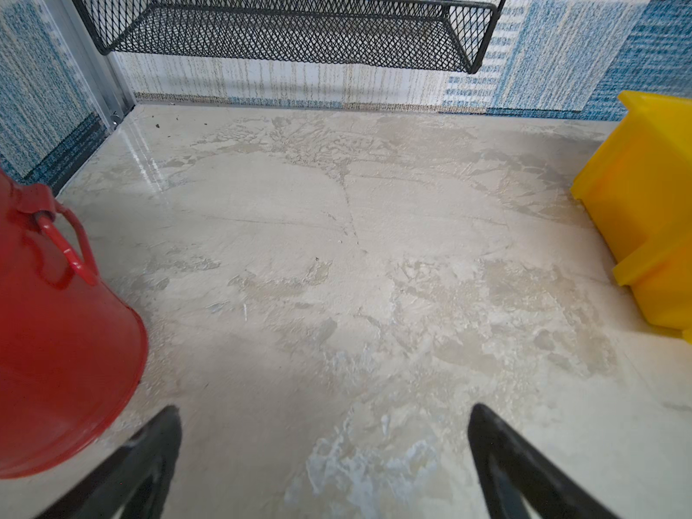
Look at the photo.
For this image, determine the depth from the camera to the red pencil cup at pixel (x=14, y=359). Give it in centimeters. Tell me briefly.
Approximately 9.6 centimeters.
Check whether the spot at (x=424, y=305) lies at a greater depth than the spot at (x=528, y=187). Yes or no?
no
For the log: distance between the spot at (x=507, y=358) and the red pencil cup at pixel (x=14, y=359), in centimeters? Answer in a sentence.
That's roughly 23.8 centimeters.
